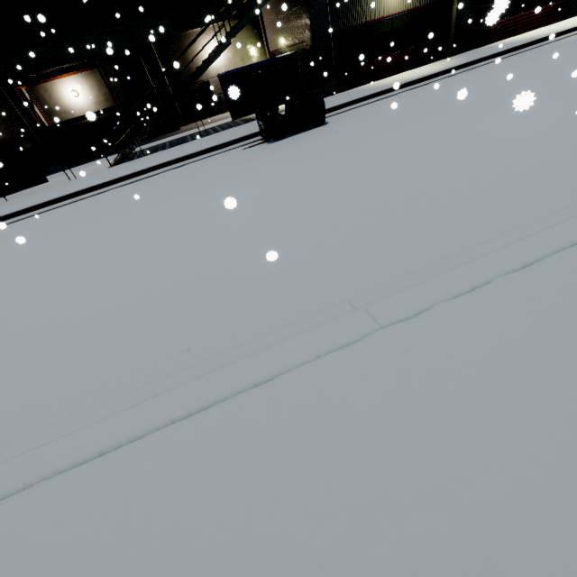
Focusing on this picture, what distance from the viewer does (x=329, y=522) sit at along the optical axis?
1812 mm

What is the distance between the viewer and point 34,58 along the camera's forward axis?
618 inches

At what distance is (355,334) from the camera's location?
2836 millimetres

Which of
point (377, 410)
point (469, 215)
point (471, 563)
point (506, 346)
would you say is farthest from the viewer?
point (469, 215)

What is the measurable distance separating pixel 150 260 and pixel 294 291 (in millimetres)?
3433

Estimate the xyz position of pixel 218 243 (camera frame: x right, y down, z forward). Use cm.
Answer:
(-137, -87, 565)

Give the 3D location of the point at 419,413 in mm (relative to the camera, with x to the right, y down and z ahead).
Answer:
(991, 943, 2180)

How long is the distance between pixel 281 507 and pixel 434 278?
8.56 feet

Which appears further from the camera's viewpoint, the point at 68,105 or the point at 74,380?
the point at 68,105

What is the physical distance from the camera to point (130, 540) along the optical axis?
77.8 inches

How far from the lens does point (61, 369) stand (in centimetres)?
389

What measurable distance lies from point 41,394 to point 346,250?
14.9 ft

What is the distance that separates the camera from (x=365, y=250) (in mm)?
4391

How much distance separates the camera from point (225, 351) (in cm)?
347

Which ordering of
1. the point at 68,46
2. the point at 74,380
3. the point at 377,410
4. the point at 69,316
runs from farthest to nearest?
the point at 68,46 → the point at 69,316 → the point at 74,380 → the point at 377,410

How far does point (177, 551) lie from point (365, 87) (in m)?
17.7

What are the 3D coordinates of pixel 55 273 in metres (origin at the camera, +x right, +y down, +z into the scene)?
(-5.13, -0.33, 6.35)

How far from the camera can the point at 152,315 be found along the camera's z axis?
434 centimetres

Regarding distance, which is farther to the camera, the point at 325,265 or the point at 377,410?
the point at 325,265

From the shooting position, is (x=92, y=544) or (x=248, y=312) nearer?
(x=92, y=544)

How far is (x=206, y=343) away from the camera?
3654 mm

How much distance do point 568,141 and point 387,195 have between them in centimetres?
368

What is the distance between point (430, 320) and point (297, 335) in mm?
1391
